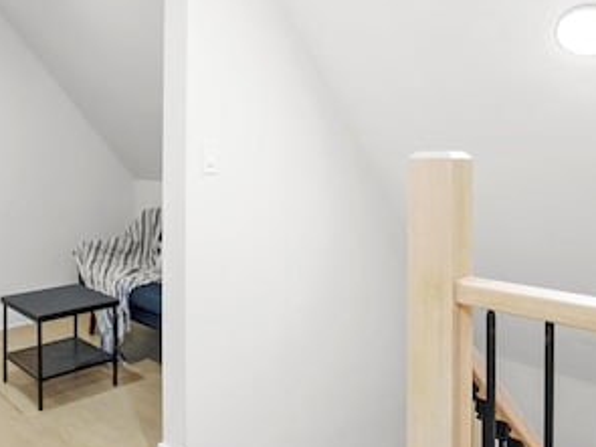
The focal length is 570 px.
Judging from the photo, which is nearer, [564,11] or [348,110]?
[564,11]

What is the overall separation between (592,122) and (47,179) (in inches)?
129

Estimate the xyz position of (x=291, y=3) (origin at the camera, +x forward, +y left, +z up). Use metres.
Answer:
(2.28, 0.03, 0.90)

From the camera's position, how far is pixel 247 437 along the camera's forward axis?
2.29 m

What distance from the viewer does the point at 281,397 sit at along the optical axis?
2467 millimetres

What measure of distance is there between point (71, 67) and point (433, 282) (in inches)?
130

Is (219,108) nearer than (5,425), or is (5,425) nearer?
(219,108)

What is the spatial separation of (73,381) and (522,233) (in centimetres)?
231

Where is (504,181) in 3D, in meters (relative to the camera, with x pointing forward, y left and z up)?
(2.58, -0.84, 0.19)

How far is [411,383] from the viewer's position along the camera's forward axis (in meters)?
1.04

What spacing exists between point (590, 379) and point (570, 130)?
1528mm

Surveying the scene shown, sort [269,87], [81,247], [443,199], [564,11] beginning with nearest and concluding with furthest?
[443,199] → [564,11] → [269,87] → [81,247]

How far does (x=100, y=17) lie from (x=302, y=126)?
1434 millimetres

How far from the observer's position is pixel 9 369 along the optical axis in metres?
3.06

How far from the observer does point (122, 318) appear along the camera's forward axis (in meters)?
3.21

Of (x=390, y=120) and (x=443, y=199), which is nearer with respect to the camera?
(x=443, y=199)

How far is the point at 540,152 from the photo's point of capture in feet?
7.83

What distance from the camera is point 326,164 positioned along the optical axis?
2.61m

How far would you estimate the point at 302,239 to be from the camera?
2.50 metres

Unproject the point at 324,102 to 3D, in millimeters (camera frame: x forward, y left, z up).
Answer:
(2575, -103, 549)

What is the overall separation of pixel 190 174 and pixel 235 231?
307 millimetres

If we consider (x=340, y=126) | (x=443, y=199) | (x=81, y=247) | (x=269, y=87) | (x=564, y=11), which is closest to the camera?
(x=443, y=199)

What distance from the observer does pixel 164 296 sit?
6.82ft
